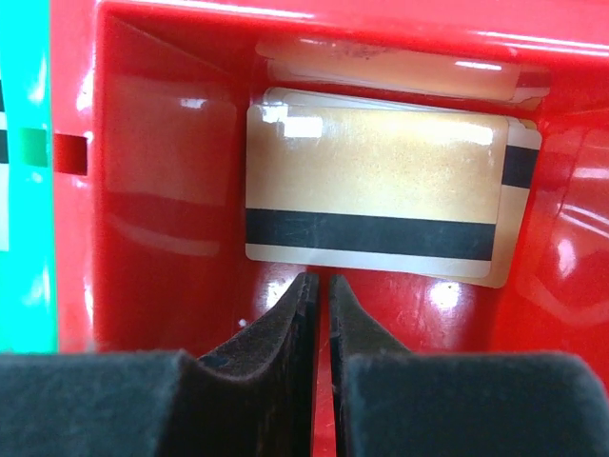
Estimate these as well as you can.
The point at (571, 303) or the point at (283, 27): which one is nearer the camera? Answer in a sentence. That would be the point at (283, 27).
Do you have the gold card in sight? Yep.
